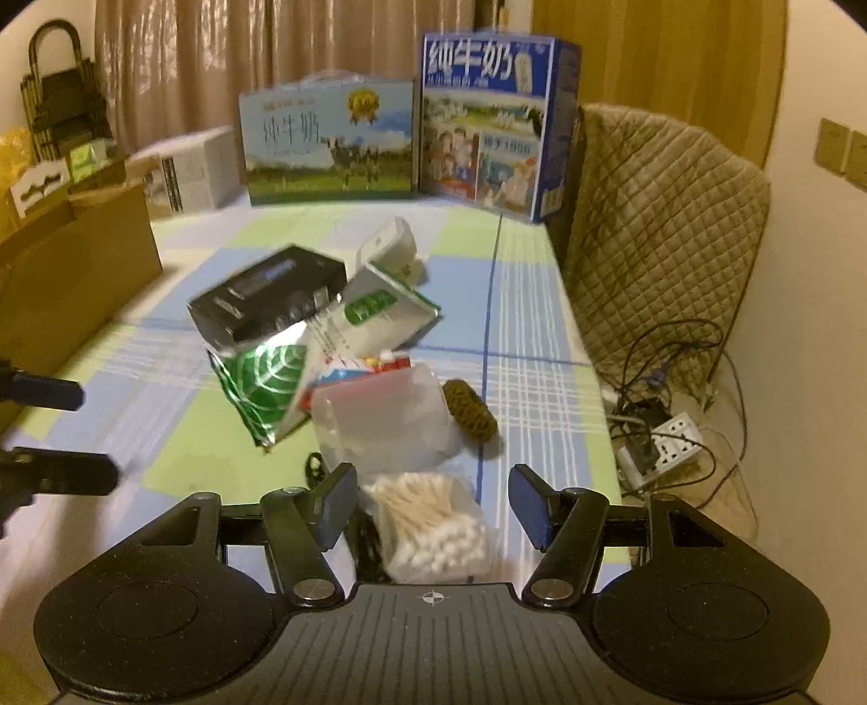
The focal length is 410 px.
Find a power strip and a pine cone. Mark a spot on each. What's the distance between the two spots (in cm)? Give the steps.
Power strip: pixel (666, 440), depth ≈ 58.0 cm
Pine cone: pixel (468, 415), depth ≈ 23.9 cm
Gap across the image ≈ 37.3 cm
Depth gap = 58.0 - 23.9 = 34.1 cm
Distance = √(gap across the image² + depth gap²) = √(37.3² + 34.1²) = 50.5 cm
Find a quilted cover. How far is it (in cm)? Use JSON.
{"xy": [650, 244], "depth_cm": 61.3}
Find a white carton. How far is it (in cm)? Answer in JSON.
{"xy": [189, 168], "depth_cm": 53.1}
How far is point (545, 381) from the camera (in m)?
0.312
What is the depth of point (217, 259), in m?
0.461
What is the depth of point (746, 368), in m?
0.630
